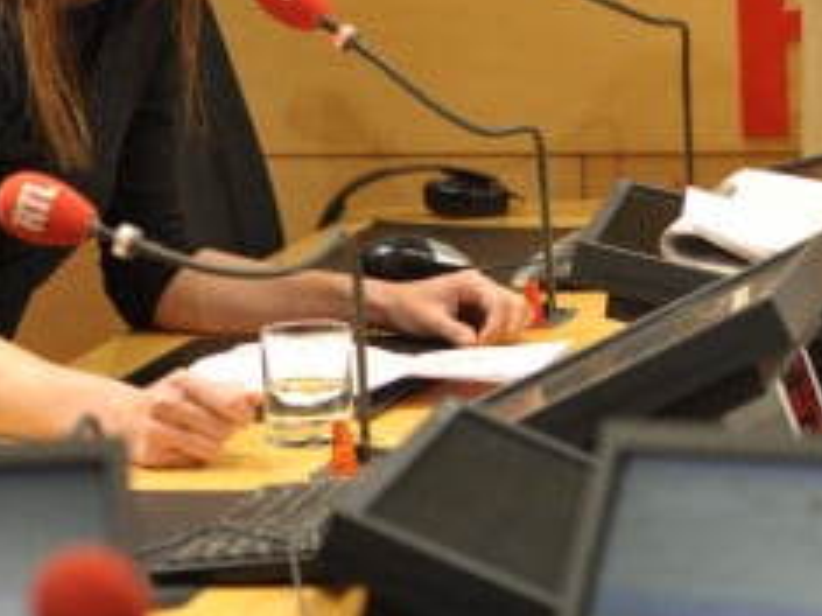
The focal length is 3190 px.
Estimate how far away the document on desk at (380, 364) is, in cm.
288.5
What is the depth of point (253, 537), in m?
2.246
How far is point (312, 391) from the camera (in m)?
2.717
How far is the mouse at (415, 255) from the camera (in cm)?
323.6
